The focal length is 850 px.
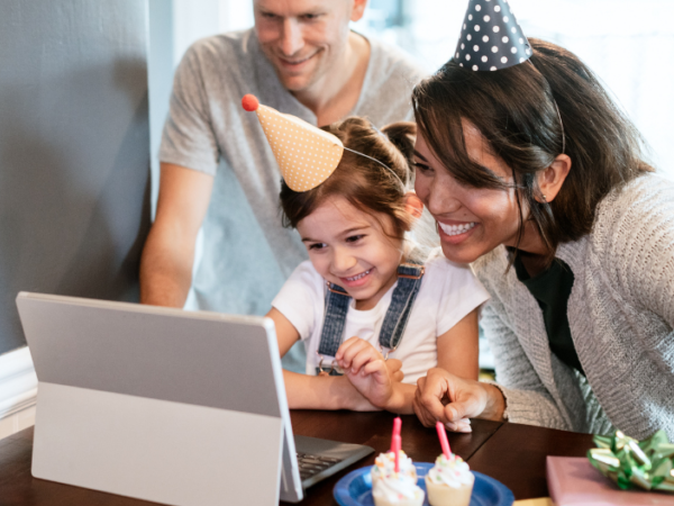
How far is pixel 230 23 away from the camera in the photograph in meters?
2.78

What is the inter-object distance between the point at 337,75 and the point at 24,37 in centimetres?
74

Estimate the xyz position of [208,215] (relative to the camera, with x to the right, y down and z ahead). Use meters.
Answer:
(-0.32, -0.10, 2.14)

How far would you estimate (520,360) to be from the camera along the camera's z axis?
1.67 meters

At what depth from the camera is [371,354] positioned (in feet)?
4.05

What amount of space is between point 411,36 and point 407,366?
1.85 metres

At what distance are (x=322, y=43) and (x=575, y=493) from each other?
1162mm

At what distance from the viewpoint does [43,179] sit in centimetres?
144

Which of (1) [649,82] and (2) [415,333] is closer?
(2) [415,333]

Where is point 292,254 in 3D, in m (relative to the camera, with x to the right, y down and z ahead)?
(-0.10, 0.00, 1.96)

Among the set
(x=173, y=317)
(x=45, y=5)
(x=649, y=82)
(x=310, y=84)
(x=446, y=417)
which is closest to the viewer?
(x=173, y=317)

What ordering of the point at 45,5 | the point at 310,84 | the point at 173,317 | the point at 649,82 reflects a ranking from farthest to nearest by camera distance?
1. the point at 649,82
2. the point at 310,84
3. the point at 45,5
4. the point at 173,317

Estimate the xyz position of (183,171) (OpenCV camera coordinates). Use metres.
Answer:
(-0.33, -0.18, 1.82)

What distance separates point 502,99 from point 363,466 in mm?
562

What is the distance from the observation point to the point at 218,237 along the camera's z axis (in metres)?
2.17

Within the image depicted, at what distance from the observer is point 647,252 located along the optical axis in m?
1.16

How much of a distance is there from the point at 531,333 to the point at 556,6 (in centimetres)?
183

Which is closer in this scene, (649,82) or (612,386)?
(612,386)

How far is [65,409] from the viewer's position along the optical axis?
102cm

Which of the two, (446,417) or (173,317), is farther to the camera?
(446,417)

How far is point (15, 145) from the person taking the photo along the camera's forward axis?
4.48ft

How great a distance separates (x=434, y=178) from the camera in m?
1.34

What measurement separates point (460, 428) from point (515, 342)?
1.74 ft
